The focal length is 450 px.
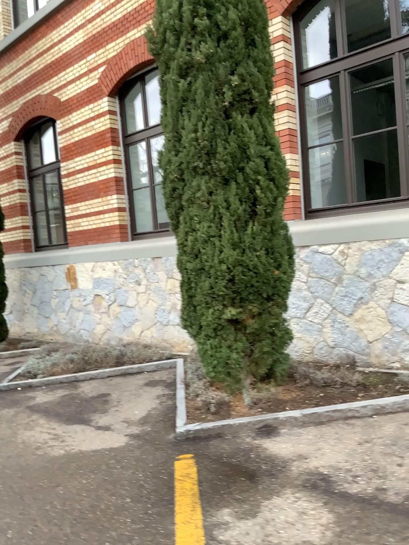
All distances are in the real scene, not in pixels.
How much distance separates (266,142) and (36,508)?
3129 millimetres

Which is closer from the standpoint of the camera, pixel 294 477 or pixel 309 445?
pixel 294 477

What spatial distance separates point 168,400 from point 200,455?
1310 millimetres

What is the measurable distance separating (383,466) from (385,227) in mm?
2426

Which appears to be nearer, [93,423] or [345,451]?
[345,451]

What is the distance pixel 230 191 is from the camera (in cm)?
370

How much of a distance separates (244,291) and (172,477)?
5.06 ft

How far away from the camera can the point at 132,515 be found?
102 inches

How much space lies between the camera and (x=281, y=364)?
4145 millimetres

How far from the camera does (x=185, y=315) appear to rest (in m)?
4.12

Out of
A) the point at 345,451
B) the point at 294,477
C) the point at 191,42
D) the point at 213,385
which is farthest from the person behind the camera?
the point at 213,385

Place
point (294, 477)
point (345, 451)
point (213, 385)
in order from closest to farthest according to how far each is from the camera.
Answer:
1. point (294, 477)
2. point (345, 451)
3. point (213, 385)

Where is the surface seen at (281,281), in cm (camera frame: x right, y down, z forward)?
(68, 13, 398)

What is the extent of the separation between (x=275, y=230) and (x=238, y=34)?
5.31 ft

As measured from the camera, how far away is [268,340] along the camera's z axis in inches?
158

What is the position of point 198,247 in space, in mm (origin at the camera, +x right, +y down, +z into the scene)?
(-46, -165, 3822)

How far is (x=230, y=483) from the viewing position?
2.82 m

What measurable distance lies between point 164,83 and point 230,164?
0.87 meters

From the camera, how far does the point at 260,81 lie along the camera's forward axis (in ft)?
12.3

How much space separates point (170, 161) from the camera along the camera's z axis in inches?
153

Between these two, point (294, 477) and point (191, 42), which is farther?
point (191, 42)

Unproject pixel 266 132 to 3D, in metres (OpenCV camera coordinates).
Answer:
(0.53, -1.13, 3.81)

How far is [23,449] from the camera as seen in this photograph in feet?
12.1
